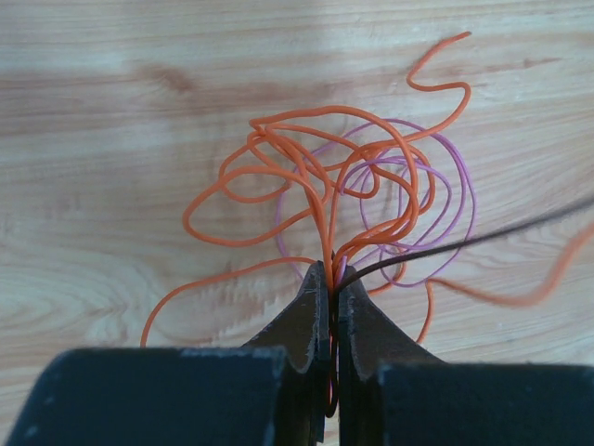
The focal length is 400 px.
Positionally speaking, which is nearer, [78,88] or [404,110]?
[78,88]

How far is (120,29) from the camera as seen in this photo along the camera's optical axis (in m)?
0.14

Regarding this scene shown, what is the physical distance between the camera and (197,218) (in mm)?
162

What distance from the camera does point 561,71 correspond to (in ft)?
0.56

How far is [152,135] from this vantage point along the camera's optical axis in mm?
152

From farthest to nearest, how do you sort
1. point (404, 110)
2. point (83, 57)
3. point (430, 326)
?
point (430, 326) > point (404, 110) > point (83, 57)

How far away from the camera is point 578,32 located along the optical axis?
169 millimetres

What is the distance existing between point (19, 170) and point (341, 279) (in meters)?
0.12

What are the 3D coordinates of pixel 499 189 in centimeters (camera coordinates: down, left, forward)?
(-1.6, -9.7, 18.2)

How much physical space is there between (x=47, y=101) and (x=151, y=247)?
0.198 ft

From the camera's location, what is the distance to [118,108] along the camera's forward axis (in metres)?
0.15

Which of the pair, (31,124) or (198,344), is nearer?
(31,124)

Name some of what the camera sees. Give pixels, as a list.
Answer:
- orange wires (291,168)

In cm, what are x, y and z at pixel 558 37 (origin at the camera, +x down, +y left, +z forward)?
(-8.3, -11.7, 16.8)

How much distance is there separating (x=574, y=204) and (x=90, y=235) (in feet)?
0.73

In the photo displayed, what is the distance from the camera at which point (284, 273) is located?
17.5 centimetres

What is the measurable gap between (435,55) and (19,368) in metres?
0.21

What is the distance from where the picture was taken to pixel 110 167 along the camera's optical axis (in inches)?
5.99
